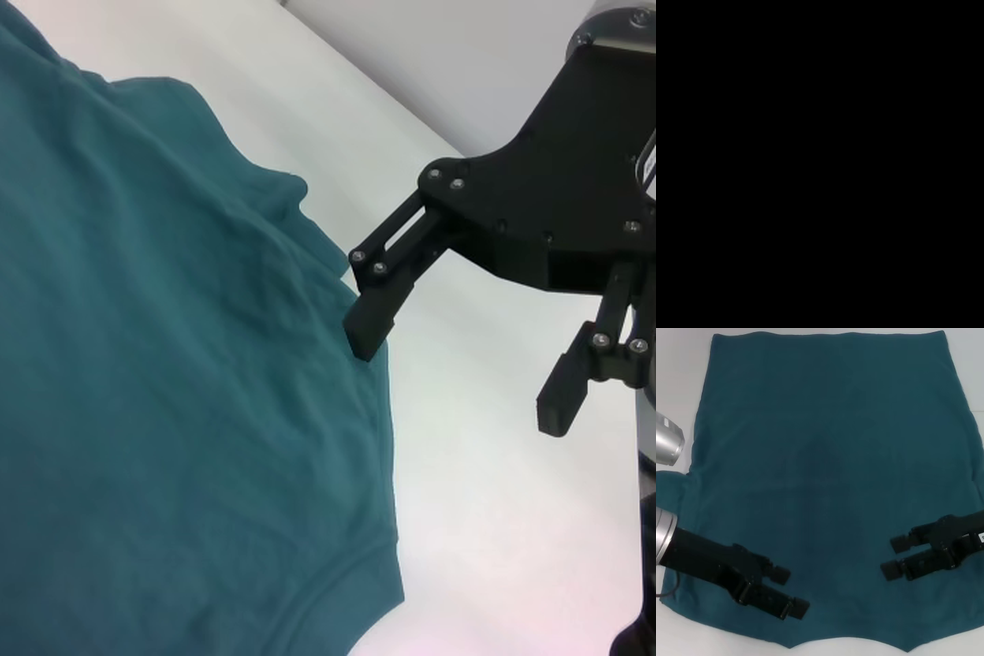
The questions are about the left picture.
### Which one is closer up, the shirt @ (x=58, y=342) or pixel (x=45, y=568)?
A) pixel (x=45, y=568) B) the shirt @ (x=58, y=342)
A

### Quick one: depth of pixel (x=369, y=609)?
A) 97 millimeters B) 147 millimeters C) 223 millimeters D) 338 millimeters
D

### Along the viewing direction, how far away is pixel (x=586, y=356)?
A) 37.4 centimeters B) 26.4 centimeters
B

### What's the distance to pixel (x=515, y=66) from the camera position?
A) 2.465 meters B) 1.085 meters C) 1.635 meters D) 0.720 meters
D

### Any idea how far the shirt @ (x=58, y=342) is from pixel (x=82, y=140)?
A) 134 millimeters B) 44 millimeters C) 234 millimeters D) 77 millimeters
A

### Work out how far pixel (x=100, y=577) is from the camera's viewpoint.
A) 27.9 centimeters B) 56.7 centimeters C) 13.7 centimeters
A

